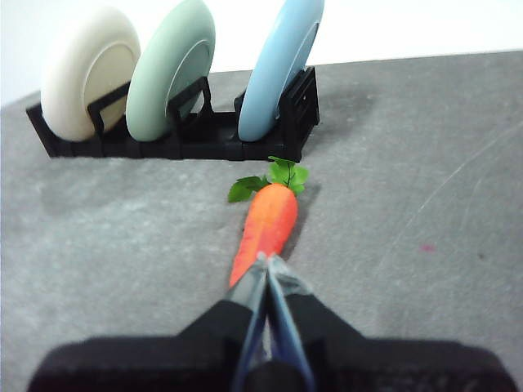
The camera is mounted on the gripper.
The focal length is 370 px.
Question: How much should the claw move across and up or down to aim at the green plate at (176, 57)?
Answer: 0.101 m left and 0.066 m up

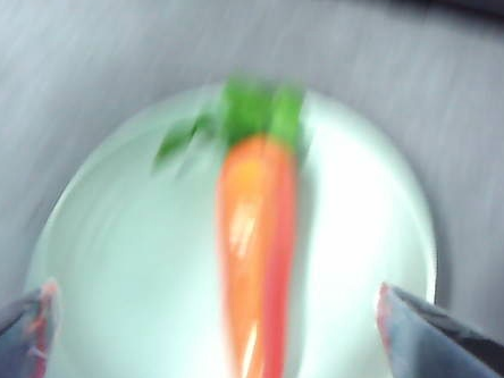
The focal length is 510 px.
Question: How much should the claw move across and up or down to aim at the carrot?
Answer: 0.020 m right and 0.011 m up

